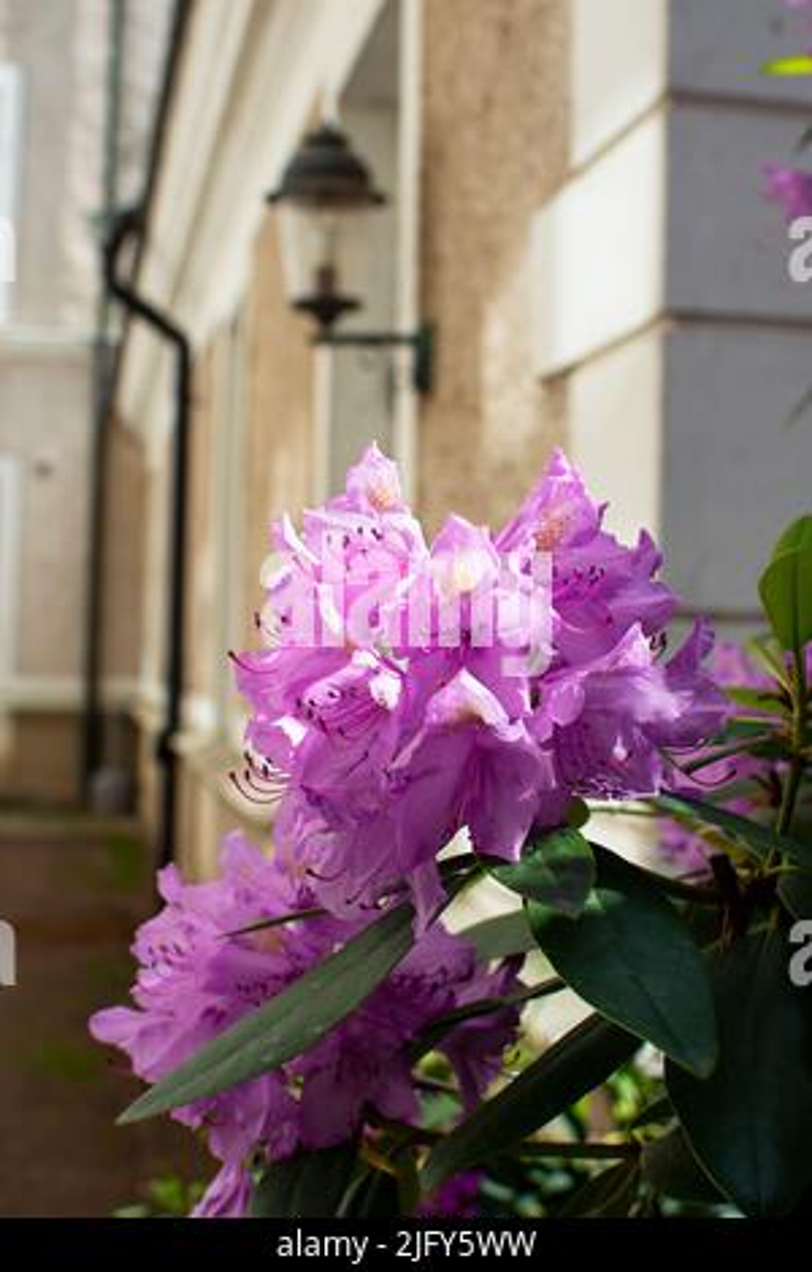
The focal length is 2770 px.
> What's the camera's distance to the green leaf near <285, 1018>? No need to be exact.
About 903 mm
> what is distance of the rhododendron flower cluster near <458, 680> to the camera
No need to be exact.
About 887 mm
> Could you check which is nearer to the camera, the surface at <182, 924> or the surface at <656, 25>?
The surface at <182, 924>
